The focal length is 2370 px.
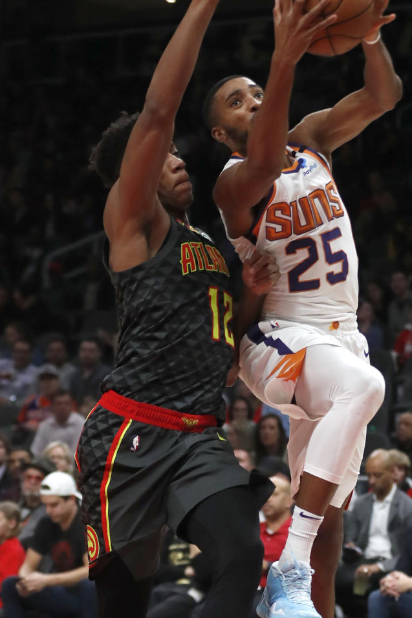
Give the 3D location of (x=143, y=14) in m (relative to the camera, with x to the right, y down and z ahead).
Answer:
(-0.90, -4.25, 34.34)

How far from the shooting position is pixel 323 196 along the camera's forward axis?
7725 millimetres

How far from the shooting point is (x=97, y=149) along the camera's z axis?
24.5ft

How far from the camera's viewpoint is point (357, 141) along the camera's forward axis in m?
26.6

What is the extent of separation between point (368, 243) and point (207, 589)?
9.12 m

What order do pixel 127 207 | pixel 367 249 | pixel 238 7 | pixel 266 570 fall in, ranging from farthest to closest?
pixel 238 7 > pixel 367 249 > pixel 266 570 > pixel 127 207

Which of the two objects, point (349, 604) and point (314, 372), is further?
point (349, 604)

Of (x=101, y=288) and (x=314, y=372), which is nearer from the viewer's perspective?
(x=314, y=372)

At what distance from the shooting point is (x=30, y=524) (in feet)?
55.6

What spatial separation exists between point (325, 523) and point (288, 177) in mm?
1134

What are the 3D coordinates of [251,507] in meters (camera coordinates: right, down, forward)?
(0.13, 0.56, 6.73)

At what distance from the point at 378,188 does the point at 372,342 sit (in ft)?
12.9

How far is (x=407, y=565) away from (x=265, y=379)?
24.1 ft

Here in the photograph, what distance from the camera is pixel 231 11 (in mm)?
32503

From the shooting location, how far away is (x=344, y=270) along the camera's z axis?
305 inches

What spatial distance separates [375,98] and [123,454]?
166 centimetres

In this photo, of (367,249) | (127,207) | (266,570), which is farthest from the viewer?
(367,249)

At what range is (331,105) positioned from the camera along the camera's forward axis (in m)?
27.1

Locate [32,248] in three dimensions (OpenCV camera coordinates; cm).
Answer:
(-211, -74, 2898)

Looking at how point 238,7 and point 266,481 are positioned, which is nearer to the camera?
point 266,481

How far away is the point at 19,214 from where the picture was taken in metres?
29.5

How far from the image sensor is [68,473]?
17.1 meters

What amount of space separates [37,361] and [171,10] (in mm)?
10024
